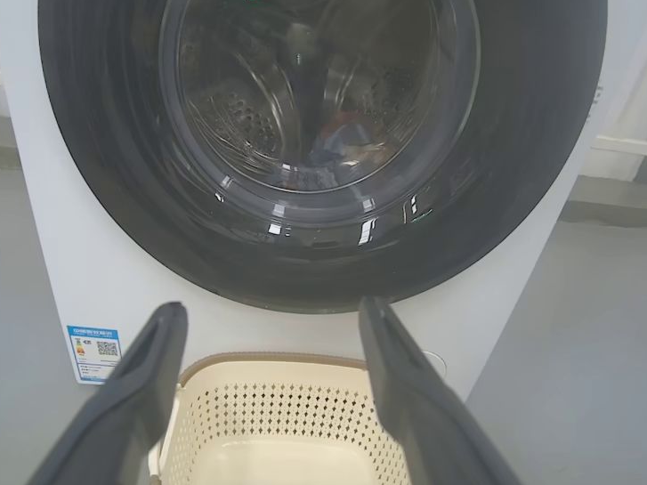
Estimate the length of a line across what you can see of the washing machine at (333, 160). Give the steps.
True span ≈ 58.3 cm
Edges: (20, 160), (581, 160)
Span in pixels = 581 − 20 = 561 px
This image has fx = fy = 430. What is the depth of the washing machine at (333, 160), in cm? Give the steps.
Distance from the camera = focal length × true span ÷ span in pixels = 430 × 58.3 ÷ 561 = 44.7 cm
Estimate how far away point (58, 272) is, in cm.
50.8
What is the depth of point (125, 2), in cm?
35.9
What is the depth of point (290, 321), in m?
0.551
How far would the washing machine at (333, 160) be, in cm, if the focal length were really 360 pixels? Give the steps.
Distance from the camera = focal length × true span ÷ span in pixels = 360 × 58.3 ÷ 561 = 37.4 cm
